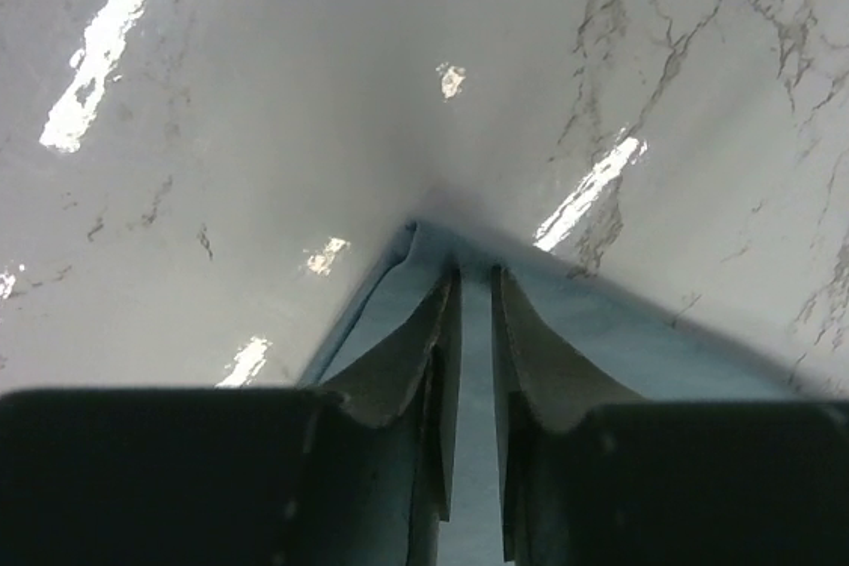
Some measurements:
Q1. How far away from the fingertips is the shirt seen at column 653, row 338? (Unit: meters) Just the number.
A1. 0.073

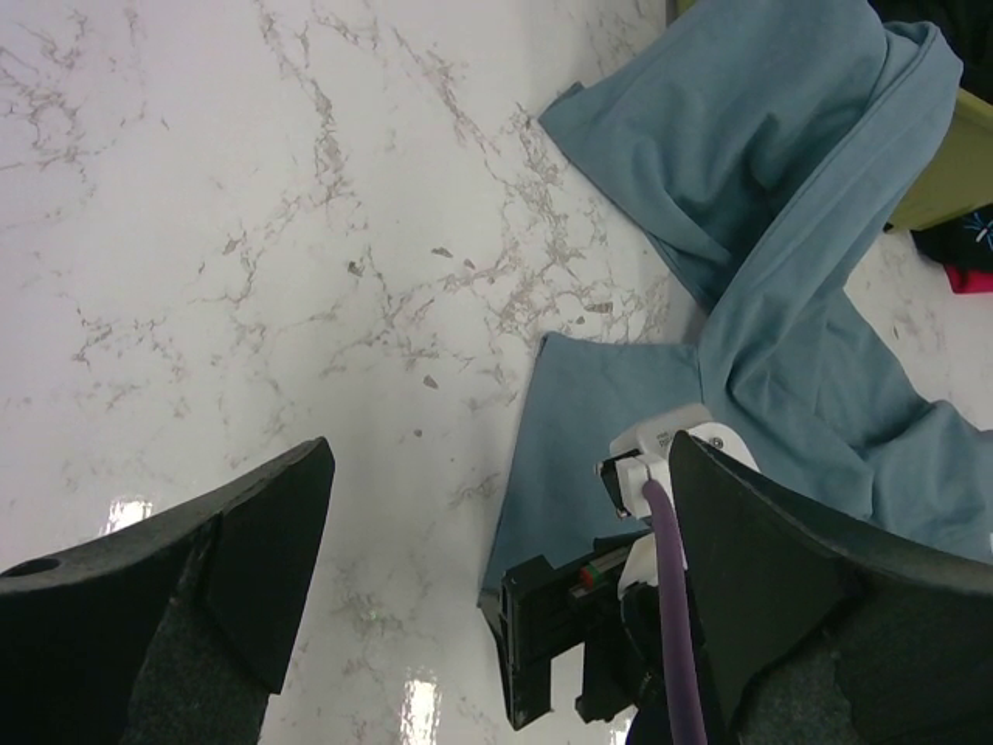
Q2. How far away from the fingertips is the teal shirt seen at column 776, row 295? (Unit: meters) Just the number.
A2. 0.362

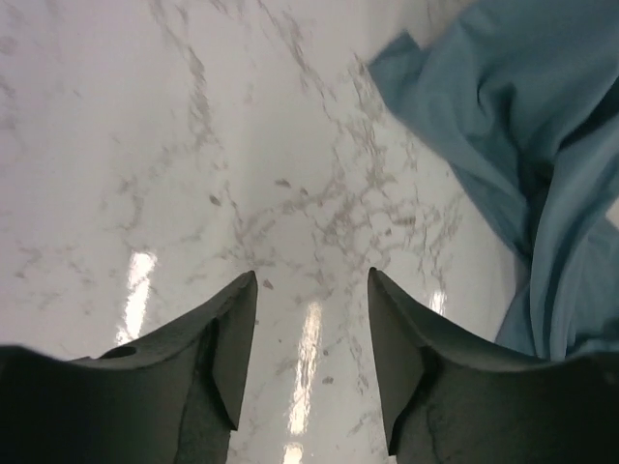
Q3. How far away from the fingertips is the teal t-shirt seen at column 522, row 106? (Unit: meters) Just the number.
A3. 0.295

